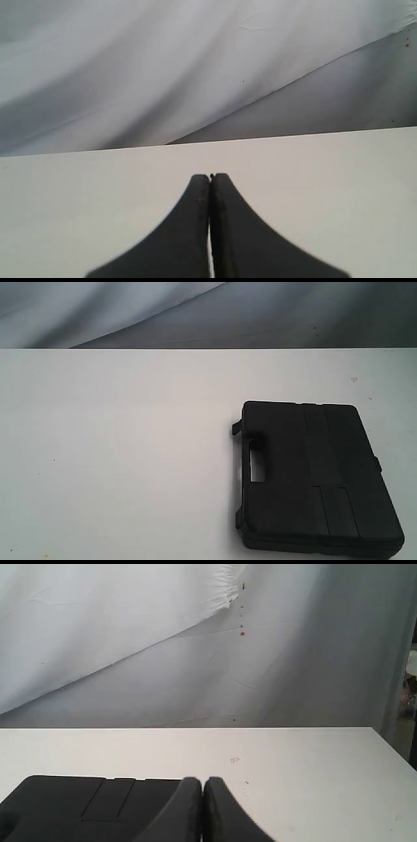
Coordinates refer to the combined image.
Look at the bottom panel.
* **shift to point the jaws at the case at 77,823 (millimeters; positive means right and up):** (-120, -148)
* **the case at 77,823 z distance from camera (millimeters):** 359
